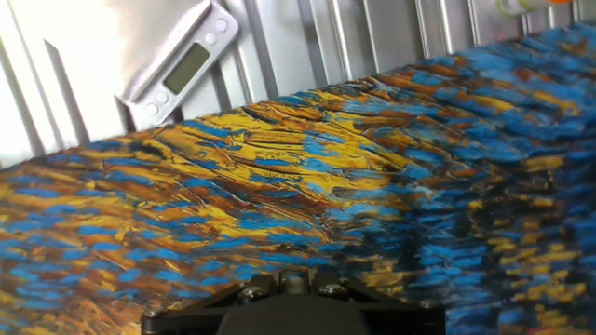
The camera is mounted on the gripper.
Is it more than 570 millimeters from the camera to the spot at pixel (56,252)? no
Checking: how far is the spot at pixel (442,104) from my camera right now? ~334 millimeters
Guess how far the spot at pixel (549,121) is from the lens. ~336 millimeters
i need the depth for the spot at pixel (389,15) ~321 millimeters
